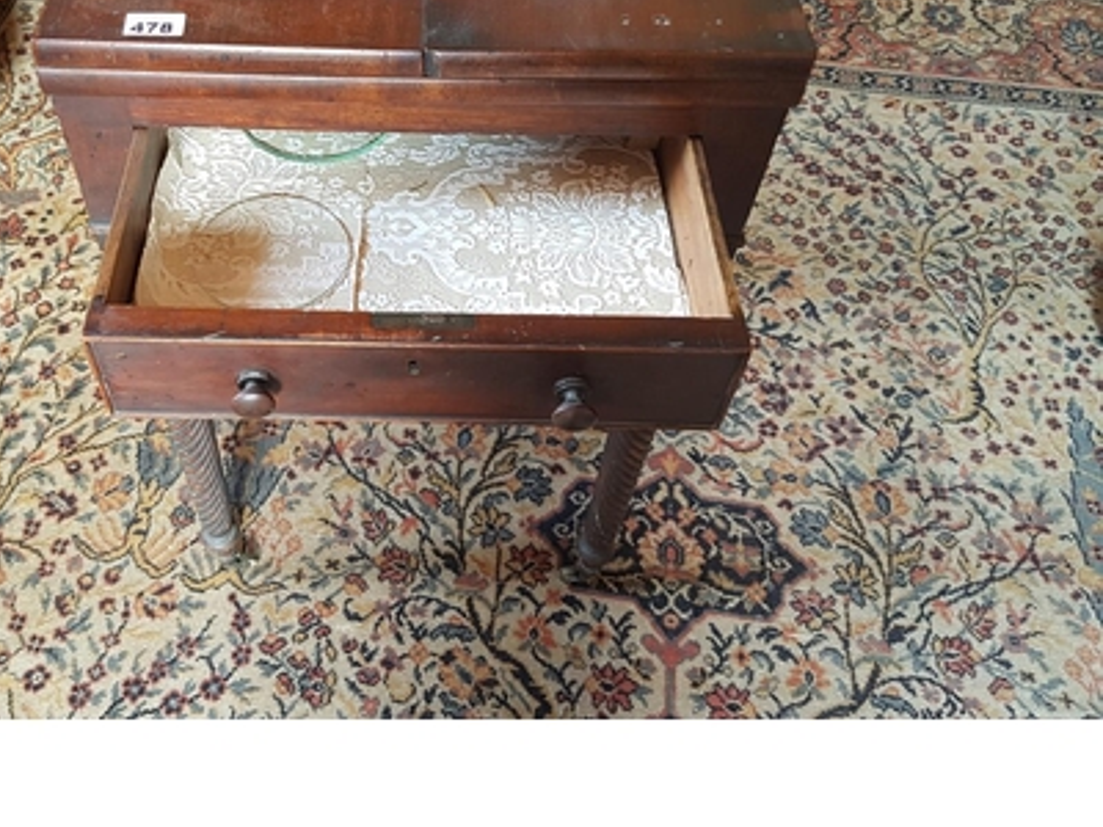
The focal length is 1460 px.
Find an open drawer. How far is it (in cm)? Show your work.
Position in the image: (423, 337)
Endpoints: (86, 337), (748, 337)
Apparent size = 748 - 86 = 662 px
True size ~ 45.4 cm
Depth = focal length * true size / apparent size = 1460 * 45.4 / 662 = 100.1 cm
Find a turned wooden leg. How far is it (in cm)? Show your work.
Position in the image: (610, 494)
Endpoints: (588, 566), (635, 431)
Apparent size = sqrt((635 - 588)**2 + (566 - 431)**2) = 143 px
True size ~ 11.9 cm
Depth = focal length * true size / apparent size = 1460 * 11.9 / 143 = 121.5 cm
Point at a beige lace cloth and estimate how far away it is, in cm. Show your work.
Position in the image: (412, 221)
Endpoints: (153, 216), (671, 232)
Apparent size = sqrt((671 - 153)**2 + (232 - 216)**2) = 518 px
True size ~ 41.1 cm
Depth = focal length * true size / apparent size = 1460 * 41.1 / 518 = 115.8 cm
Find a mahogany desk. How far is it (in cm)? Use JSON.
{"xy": [426, 23], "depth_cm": 106.5}
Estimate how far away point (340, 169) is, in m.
1.203
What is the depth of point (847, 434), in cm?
141.1
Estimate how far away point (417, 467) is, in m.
1.384
